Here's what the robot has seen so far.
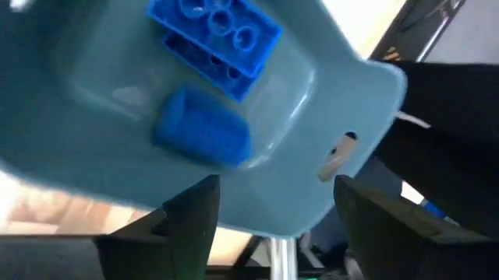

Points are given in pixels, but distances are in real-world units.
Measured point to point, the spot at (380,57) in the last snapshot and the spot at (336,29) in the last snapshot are five inches apart.
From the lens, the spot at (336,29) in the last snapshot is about seven inches away.
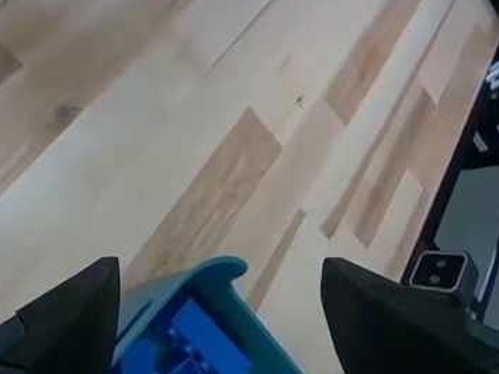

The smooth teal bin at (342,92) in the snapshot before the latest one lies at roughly eight inches from the camera.
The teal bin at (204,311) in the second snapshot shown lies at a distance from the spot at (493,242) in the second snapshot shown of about ninety-one inches.
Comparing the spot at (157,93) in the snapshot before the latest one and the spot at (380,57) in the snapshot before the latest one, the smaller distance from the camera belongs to the spot at (157,93) in the snapshot before the latest one.
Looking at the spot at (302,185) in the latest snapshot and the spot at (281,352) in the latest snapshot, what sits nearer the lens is the spot at (281,352) in the latest snapshot.
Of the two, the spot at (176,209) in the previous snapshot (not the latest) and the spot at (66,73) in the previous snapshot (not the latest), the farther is the spot at (66,73) in the previous snapshot (not the latest).
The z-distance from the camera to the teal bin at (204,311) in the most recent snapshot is eleven inches.
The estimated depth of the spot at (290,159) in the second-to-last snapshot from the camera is nine inches.
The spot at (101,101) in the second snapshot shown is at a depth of eleven inches.
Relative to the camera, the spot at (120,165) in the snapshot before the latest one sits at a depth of five inches.
